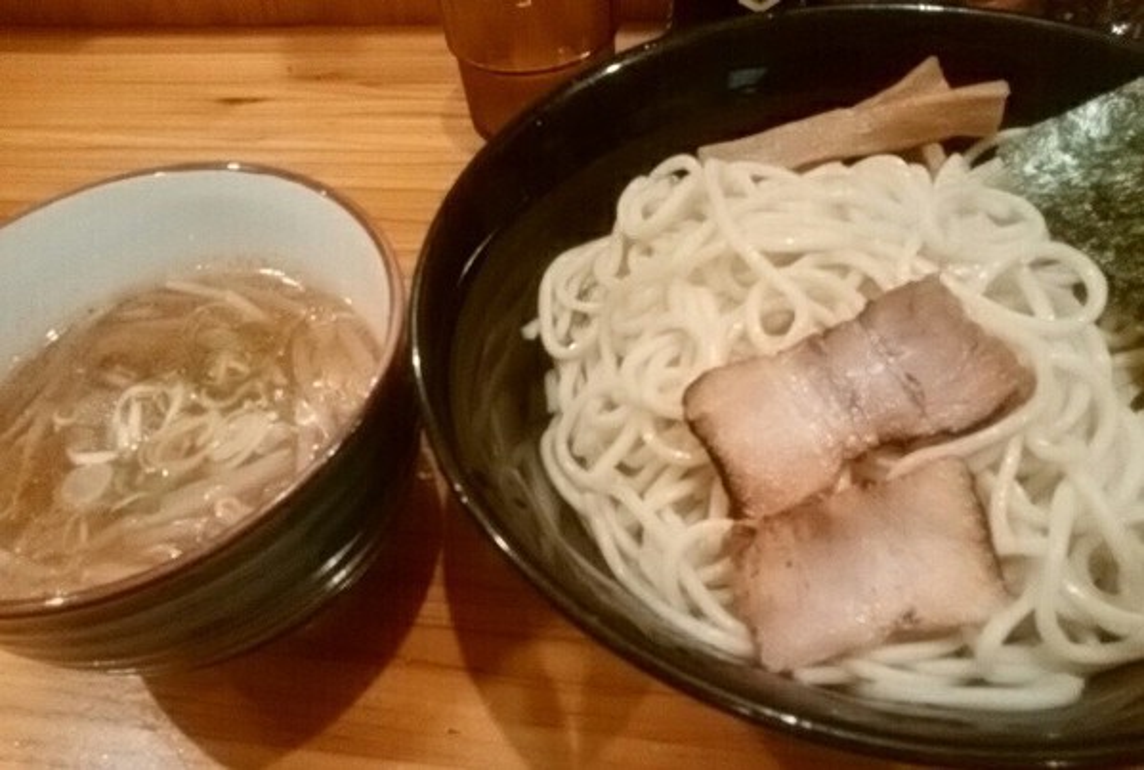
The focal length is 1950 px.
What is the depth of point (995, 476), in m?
0.467
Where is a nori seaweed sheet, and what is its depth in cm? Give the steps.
Position in the image: (1091, 184)
Edge pixels: (1072, 109), (1133, 314)
Size in pixels = √((1133 - 1072)² + (314 - 109)²) = 214 px
Physical size ≈ 5.5 cm
Depth = focal length · physical size / size in pixels = 1950 · 5.5 / 214 = 50.1 cm
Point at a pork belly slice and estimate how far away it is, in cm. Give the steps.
Position in the image: (848, 396)
Edge pixels: (707, 449), (1001, 342)
Size in pixels = √((1001 - 707)² + (449 - 342)²) = 313 px
Physical size ≈ 7.5 cm
Depth = focal length · physical size / size in pixels = 1950 · 7.5 / 313 = 46.7 cm
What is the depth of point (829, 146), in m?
0.536
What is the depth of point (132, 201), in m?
0.536
